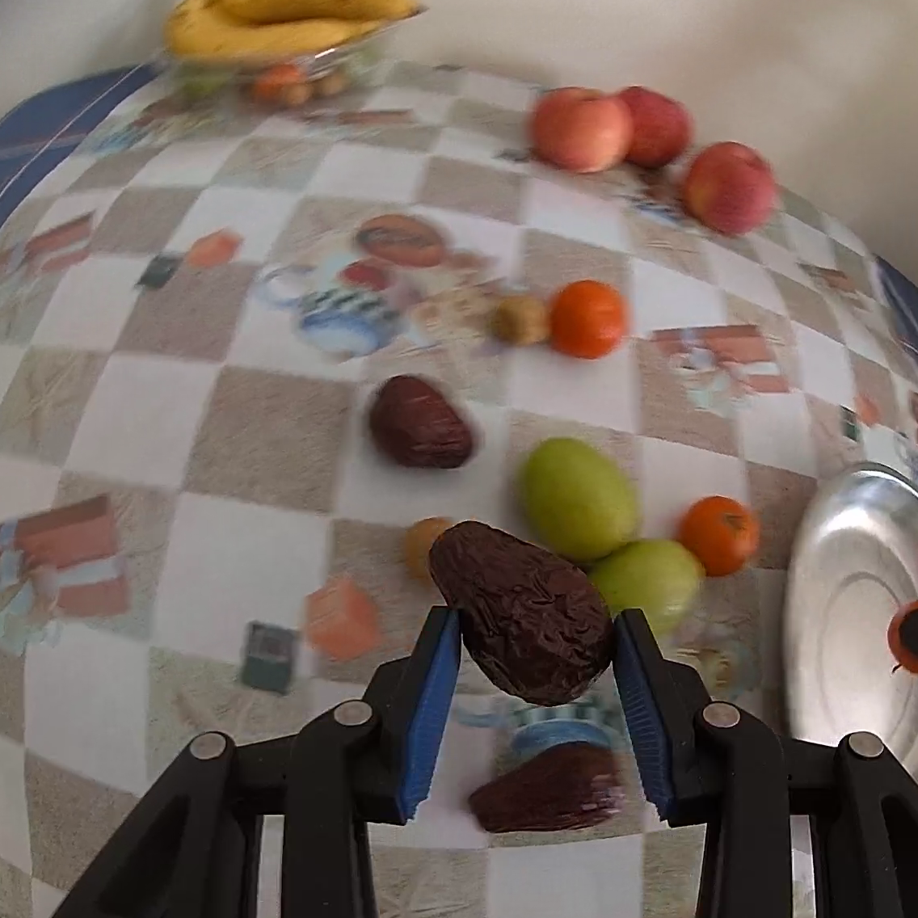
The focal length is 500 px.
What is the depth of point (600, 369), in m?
0.240
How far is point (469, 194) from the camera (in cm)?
25.8
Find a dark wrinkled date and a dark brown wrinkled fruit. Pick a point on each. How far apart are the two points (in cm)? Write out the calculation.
Dark wrinkled date: at (416, 428), depth ≈ 17.2 cm
Dark brown wrinkled fruit: at (532, 618), depth ≈ 11.8 cm
Gap in the image plane ≈ 6.7 cm
Depth gap = 17.2 - 11.8 = 5.4 cm
Total distance = sqrt(gap in the image plane^2 + depth gap^2) = sqrt(6.7^2 + 5.4^2) = 8.6 cm
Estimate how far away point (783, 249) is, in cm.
37.2
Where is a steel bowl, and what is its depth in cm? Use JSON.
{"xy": [874, 549], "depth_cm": 26.5}
